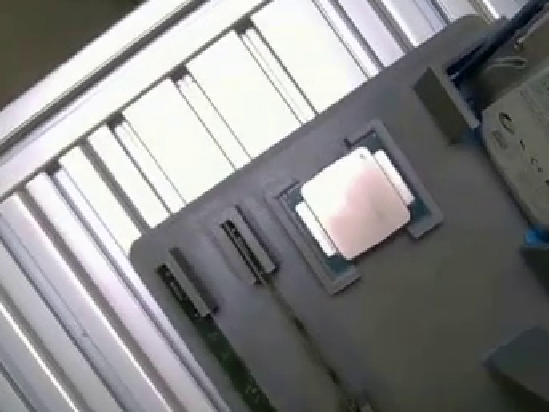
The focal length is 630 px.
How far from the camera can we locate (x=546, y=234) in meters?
0.29

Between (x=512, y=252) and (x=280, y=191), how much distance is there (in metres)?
0.12

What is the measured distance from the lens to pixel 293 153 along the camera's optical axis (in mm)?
311

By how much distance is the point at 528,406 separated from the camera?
299mm

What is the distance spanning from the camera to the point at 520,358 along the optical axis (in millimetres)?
275

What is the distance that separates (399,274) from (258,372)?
0.08 m

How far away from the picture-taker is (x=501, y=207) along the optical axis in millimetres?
306

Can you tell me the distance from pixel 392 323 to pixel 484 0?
0.539ft

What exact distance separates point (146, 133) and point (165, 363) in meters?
0.12

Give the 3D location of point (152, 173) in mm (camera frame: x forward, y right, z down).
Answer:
(322, -61, -16)

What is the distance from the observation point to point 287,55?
32.1cm

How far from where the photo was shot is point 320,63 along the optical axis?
32.0 cm

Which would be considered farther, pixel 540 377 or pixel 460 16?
pixel 460 16

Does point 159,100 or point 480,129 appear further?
point 159,100

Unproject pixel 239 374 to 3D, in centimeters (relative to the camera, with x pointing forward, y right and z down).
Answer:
(29.8, -1.7, 8.1)

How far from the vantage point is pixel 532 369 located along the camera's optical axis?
0.26m

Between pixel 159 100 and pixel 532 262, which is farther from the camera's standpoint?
pixel 159 100

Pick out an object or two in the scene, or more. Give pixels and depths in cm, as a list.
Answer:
- CPU (352, 206): 29.4 cm
- ram (239, 367): 29.9 cm
- gray tray (461, 287): 30.4 cm
